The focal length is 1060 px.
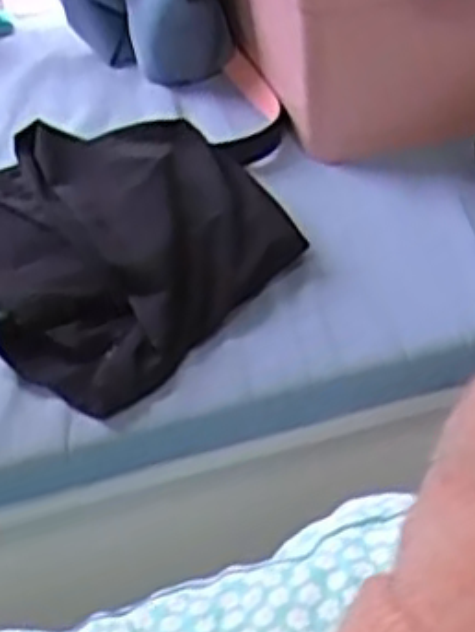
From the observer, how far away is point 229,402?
36.32 inches

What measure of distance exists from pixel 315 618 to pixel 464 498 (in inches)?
13.77

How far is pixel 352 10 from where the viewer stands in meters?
1.146

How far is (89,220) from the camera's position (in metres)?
1.054

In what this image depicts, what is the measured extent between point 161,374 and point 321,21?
458 mm

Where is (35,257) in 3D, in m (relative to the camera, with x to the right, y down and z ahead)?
(-0.194, -0.057, 1.040)

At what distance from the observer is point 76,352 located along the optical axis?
95.4 centimetres

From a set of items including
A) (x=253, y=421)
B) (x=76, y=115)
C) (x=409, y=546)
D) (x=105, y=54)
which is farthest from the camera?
(x=105, y=54)

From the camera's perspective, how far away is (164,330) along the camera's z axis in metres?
0.970

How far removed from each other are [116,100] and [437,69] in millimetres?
431

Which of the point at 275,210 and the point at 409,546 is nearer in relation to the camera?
the point at 409,546

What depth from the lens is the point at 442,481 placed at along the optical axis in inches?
15.36

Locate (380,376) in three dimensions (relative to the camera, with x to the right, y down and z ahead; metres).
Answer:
(0.132, 0.056, 0.974)

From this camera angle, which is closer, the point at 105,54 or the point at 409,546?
the point at 409,546

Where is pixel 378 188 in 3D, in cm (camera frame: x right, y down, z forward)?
(16.1, -14.5, 120.0)

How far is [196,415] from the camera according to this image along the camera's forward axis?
35.82 inches

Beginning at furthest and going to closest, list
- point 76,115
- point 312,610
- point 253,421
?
point 76,115 > point 253,421 > point 312,610

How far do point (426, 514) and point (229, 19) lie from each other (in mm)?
1233

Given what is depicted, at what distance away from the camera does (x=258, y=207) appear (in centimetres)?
105.8

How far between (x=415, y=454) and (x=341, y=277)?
19.4cm

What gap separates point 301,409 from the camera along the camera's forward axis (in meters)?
0.953

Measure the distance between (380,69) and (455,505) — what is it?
89.2 cm

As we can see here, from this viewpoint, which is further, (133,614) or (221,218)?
(221,218)
